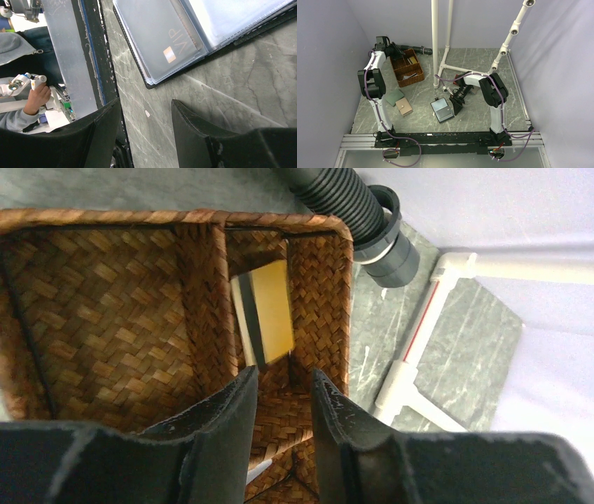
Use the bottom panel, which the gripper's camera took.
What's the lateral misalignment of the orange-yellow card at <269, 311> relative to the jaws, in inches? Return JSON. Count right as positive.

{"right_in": -0.7}

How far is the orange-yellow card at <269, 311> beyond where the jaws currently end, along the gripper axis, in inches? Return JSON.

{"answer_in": 3.8}

